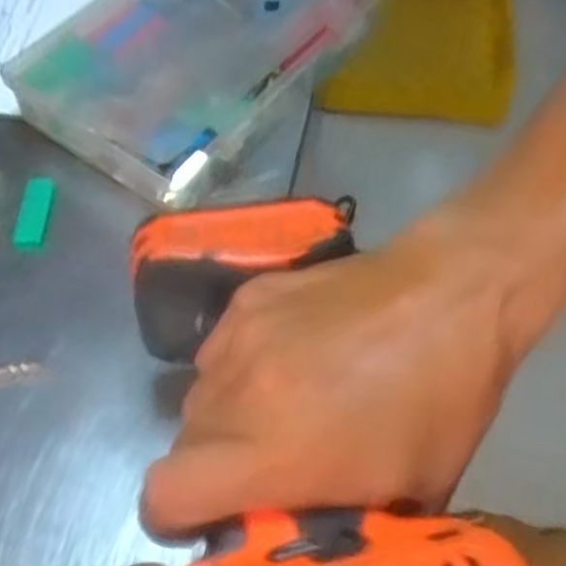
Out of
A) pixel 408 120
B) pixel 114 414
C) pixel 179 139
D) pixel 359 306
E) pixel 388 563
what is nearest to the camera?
pixel 388 563

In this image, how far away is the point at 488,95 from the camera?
5.319 feet

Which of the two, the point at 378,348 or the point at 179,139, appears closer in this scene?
the point at 378,348

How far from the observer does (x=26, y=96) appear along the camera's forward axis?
1.398 ft

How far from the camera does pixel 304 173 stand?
147.0cm

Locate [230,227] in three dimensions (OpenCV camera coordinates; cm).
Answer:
(-1.9, -2.1, 28.8)

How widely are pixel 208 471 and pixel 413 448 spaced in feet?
0.201

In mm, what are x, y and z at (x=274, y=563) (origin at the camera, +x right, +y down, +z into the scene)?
(-2, 81, 216)

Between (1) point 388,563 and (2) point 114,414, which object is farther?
(2) point 114,414

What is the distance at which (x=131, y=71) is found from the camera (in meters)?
0.426

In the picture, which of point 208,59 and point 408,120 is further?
point 408,120

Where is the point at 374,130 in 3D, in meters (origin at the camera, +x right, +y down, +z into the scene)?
(0.173, -0.285, 1.462)

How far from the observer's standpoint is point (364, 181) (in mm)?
1489

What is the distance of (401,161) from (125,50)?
1.094 meters

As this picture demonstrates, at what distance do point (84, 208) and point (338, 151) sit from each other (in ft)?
3.545

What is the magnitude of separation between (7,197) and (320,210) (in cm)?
21.7

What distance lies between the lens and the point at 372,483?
8.78 inches

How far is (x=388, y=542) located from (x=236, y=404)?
0.060 meters

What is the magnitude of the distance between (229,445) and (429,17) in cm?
157.2

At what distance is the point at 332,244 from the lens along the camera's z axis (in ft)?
0.942

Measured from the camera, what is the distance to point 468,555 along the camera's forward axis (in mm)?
217

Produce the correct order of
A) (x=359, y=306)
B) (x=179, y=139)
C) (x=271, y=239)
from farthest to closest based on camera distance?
1. (x=179, y=139)
2. (x=271, y=239)
3. (x=359, y=306)

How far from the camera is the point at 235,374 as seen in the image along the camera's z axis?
0.776 ft
